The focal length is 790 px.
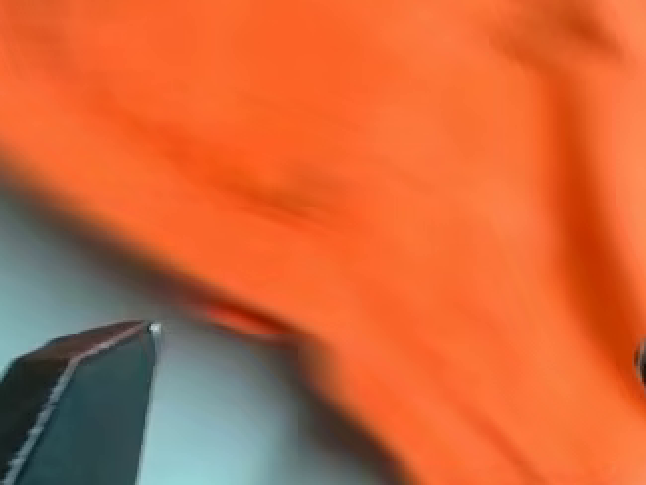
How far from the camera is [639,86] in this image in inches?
10.95

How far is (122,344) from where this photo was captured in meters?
0.088

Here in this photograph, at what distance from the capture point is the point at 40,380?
0.238 feet

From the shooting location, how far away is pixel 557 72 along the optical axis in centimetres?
25.1

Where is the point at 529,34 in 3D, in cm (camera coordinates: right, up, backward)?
(6.5, 6.5, -24.8)

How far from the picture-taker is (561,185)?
238 mm

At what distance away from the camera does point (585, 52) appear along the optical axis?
26.0 cm

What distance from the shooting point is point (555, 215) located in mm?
233

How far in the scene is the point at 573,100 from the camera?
249mm

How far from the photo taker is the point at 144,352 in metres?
0.097
